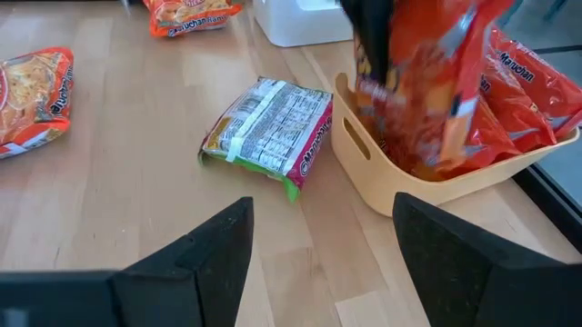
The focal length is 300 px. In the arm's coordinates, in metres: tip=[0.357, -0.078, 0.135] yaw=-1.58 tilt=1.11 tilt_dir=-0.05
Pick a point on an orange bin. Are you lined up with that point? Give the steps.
Orange bin: pixel (365, 177)
Spot straight below the gripper: (286, 317)
Offset right in the image ~ 0.066 m
Offset up in the image ~ 0.109 m
Image right, in the arm's axes = (cos(yaw), sin(yaw)) = (cos(-1.58), sin(-1.58)) = (-0.009, -1.000)
Image up, in the arm's axes = (-sin(yaw), cos(yaw)) = (1.000, -0.009)
Move = offset right * image right + offset up * image up = 0.066 * (-0.009, -1.000) + 0.109 * (1.000, -0.009) = (0.108, -0.067) m
Goal = tip + move = (0.357, -0.078) + (0.108, -0.067) = (0.465, -0.145) m
Distance to move = sqrt(0.108**2 + (-0.067)**2) = 0.127 m
Lined up (within 0.02 m)? 0.127 >= 0.02, so no
